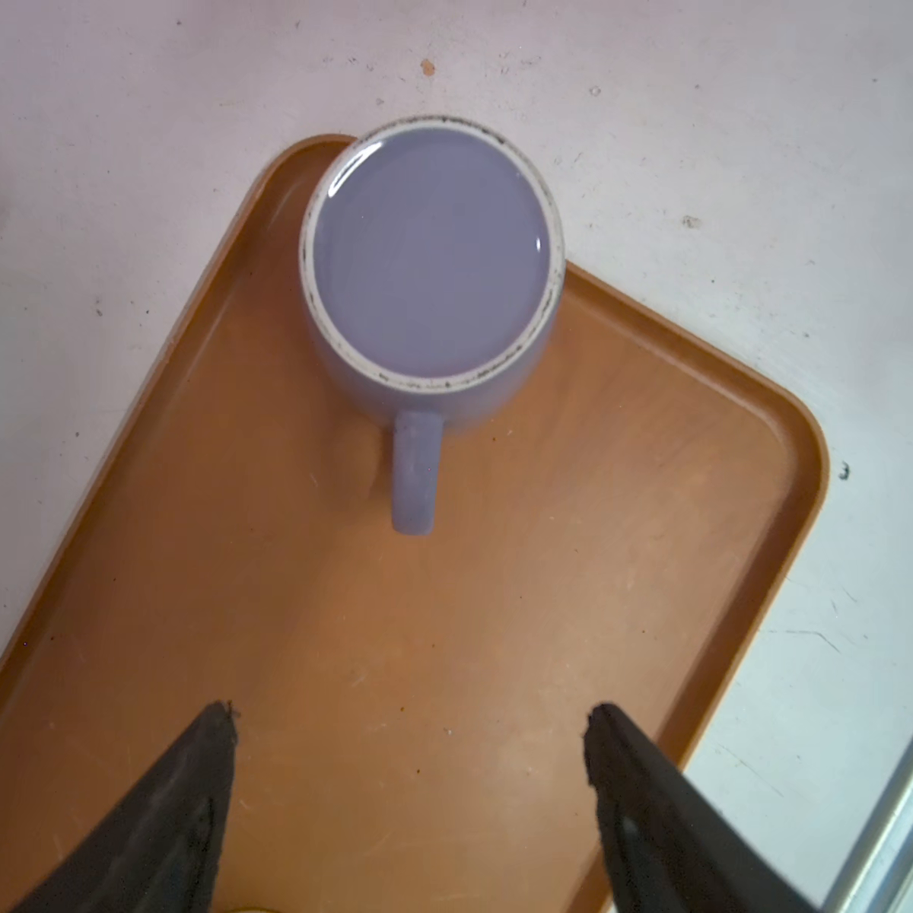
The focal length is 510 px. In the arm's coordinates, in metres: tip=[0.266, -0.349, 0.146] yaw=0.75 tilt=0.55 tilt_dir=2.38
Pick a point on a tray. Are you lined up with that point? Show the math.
Tray: pixel (388, 617)
Where the gripper would land: (419, 597)
Offset right in the picture ≈ -0.013 m
Offset up in the picture ≈ -0.008 m
Picture right, in the arm's axes = (cos(yaw), sin(yaw)) = (cos(0.75), sin(0.75)) = (0.732, 0.682)
Picture up, in the arm's axes = (-sin(yaw), cos(yaw)) = (-0.682, 0.732)
Move = offset right × picture right + offset up × picture up = -0.013 × (0.732, 0.682) + (-0.008) × (-0.682, 0.732) = (-0.004, -0.015) m
New position = tip + move = (0.266, -0.349) + (-0.004, -0.015) = (0.262, -0.364) m
Length of the move = √((-0.004)² + (-0.015)²) = 0.016 m
Lined up (within 0.02 m)? 0.016 < 0.02, so yes
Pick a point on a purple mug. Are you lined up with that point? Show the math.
Purple mug: pixel (431, 261)
Where the gripper would land: (419, 597)
Offset right in the picture ≈ 0.006 m
Offset up in the picture ≈ 0.103 m
Picture right, in the arm's axes = (cos(yaw), sin(yaw)) = (cos(0.75), sin(0.75)) = (0.732, 0.682)
Picture up, in the arm's axes = (-sin(yaw), cos(yaw)) = (-0.682, 0.732)
Move = offset right × picture right + offset up × picture up = 0.006 × (0.732, 0.682) + 0.103 × (-0.682, 0.732) = (-0.066, 0.079) m
New position = tip + move = (0.266, -0.349) + (-0.066, 0.079) = (0.200, -0.270) m
Length of the move = √((-0.066)² + 0.079²) = 0.103 m
Lined up (within 0.02 m)? 0.103 ≥ 0.02, so no
